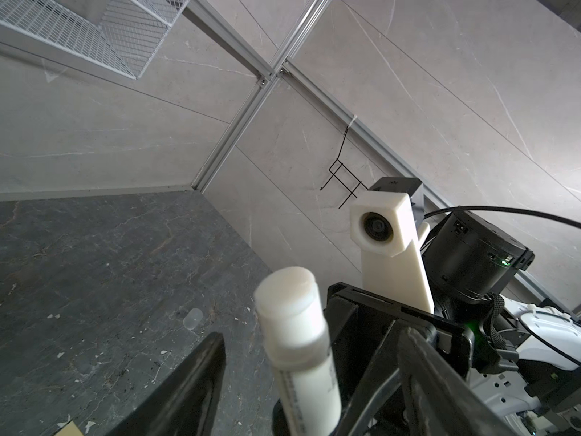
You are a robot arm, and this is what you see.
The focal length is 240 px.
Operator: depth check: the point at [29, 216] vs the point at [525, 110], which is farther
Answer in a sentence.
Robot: In this photo, of the point at [29, 216] and the point at [525, 110], the more distant one is the point at [525, 110].
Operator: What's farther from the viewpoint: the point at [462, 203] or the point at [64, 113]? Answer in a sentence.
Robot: From the camera's viewpoint, the farther of the point at [462, 203] and the point at [64, 113] is the point at [462, 203].
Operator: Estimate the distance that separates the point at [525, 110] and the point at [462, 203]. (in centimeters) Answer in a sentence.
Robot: distance from the point at [525, 110] to the point at [462, 203] is roughly 24.8 cm
